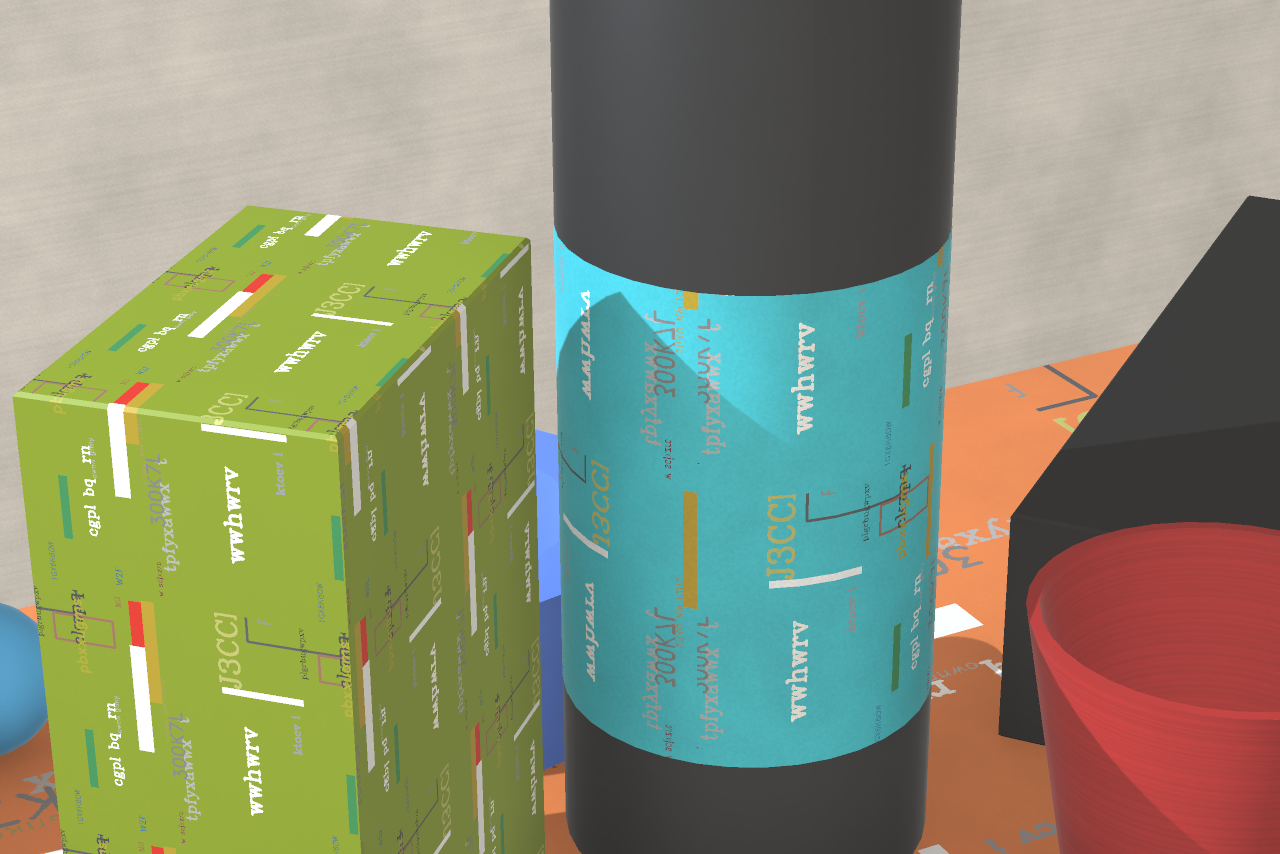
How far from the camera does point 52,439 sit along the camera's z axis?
0.525 meters

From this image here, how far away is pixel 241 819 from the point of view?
549mm

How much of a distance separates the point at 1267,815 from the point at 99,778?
24.3 cm

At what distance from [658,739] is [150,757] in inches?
5.37

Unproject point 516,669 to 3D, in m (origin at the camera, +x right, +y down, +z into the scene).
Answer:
(-0.027, 0.053, 0.620)

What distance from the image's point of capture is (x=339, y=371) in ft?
1.743

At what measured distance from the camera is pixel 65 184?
106.8cm

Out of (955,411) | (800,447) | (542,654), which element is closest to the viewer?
(800,447)

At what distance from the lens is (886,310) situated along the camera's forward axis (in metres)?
0.603

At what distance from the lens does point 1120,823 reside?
0.616 meters

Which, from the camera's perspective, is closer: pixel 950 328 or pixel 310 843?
pixel 310 843

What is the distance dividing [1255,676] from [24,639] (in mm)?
300

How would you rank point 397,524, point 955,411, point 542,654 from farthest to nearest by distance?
point 955,411
point 542,654
point 397,524

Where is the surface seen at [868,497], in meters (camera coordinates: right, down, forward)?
(0.050, 0.015, 0.619)

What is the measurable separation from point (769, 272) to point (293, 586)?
12.8 cm

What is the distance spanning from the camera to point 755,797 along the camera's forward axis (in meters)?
0.644

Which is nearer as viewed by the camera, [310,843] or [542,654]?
[310,843]

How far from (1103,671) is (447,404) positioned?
0.191 m

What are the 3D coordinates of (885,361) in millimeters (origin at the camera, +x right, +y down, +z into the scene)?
(52, -14, 608)

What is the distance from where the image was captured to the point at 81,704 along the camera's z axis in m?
0.550

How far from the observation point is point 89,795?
1.833ft

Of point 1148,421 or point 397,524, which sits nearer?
point 397,524

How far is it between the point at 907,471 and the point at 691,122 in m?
0.099
